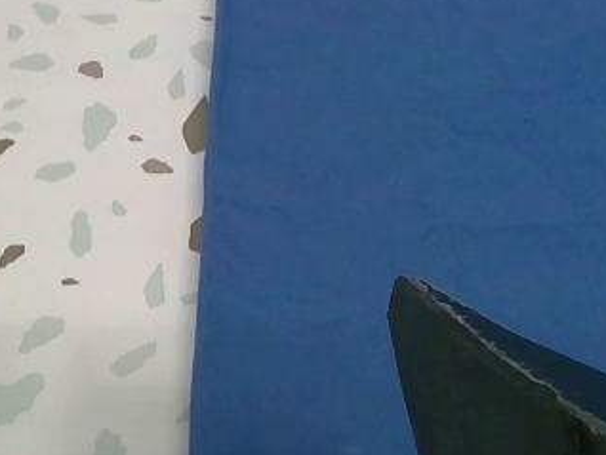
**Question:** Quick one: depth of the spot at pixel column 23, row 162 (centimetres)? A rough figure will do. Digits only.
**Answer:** 26

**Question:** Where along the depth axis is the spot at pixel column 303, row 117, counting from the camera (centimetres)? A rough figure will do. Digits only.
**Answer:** 27

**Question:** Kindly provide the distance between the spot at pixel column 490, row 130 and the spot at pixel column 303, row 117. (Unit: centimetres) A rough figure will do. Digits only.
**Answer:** 7

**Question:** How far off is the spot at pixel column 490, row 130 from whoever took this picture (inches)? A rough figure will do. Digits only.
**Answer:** 10

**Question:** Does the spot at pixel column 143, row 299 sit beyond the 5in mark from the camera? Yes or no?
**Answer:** Yes.

